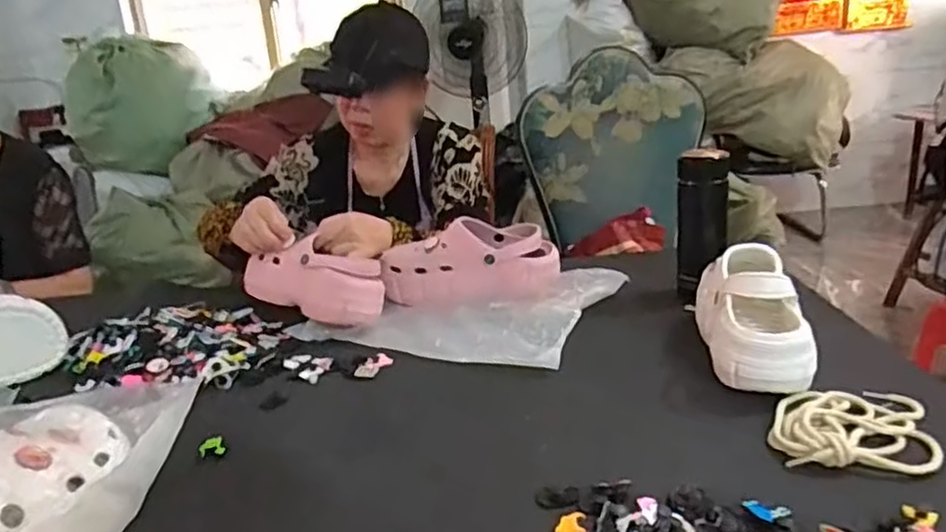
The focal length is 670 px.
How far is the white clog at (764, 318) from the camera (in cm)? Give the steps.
Endpoints: (731, 245), (784, 393)
True size ≈ 16.9 cm
Apparent size = √((784 − 731)² + (393 − 245)²) = 157 px
Distance = focal length × true size / apparent size = 670 × 16.9 / 157 = 72.1 cm
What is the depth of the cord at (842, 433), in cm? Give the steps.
Endpoints: (767, 434), (941, 446)
True size ≈ 15.4 cm
Apparent size = √((941 − 767)² + (446 − 434)²) = 174 px
Distance = focal length × true size / apparent size = 670 × 15.4 / 174 = 59.3 cm
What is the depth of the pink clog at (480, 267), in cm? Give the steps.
Endpoints: (381, 268), (558, 250)
True size ≈ 25.8 cm
Apparent size = √((558 − 381)² + (268 − 250)²) = 178 px
Distance = focal length × true size / apparent size = 670 × 25.8 / 178 = 97.1 cm
